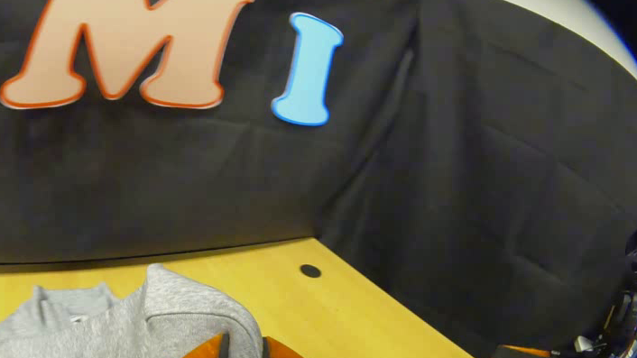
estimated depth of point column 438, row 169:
67.1 cm.
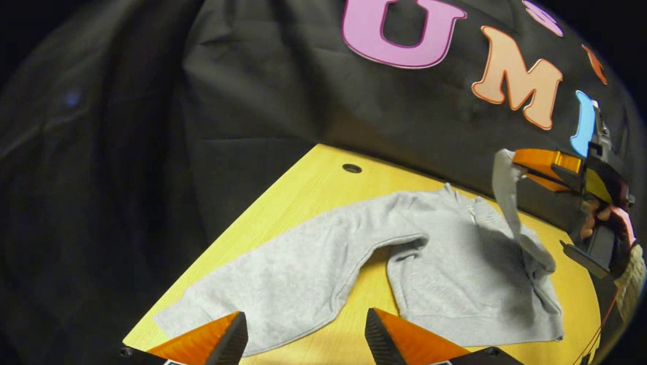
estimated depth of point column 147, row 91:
40.4 cm.
